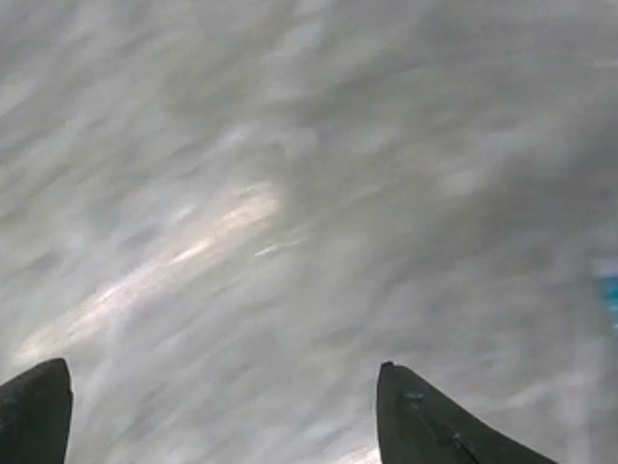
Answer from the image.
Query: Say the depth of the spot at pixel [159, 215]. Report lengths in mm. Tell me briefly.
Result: Seen from the camera, the spot at pixel [159, 215] lies at a depth of 254 mm.
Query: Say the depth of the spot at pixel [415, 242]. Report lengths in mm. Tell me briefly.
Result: Seen from the camera, the spot at pixel [415, 242] lies at a depth of 236 mm.
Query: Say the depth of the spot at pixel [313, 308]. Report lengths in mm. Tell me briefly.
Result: Seen from the camera, the spot at pixel [313, 308] lies at a depth of 245 mm.
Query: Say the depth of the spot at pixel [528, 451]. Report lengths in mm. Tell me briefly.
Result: Seen from the camera, the spot at pixel [528, 451] lies at a depth of 99 mm.
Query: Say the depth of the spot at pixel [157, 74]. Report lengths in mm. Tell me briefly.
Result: Seen from the camera, the spot at pixel [157, 74] lies at a depth of 250 mm.
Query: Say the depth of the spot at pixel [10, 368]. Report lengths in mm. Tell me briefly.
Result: Seen from the camera, the spot at pixel [10, 368] lies at a depth of 273 mm.
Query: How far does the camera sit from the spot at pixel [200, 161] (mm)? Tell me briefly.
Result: The depth of the spot at pixel [200, 161] is 250 mm.
